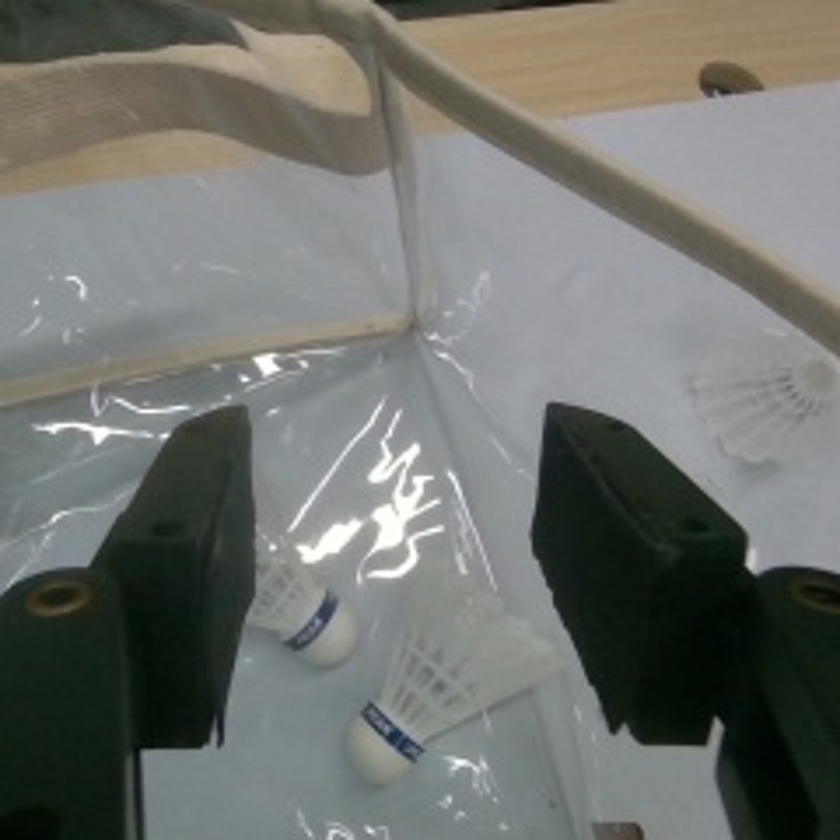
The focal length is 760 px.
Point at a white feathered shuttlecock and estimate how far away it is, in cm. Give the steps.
Location: (299, 607)
Opposite edges: (281, 639), (319, 585)
Size in pixels = √((319 − 281)² + (639 − 585)²) = 66 px
Real size ≈ 2.6 cm
Distance = focal length × real size / size in pixels = 760 × 2.6 / 66 = 29.9 cm
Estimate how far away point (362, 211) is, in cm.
37.8
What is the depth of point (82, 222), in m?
0.349
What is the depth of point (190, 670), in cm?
7.5
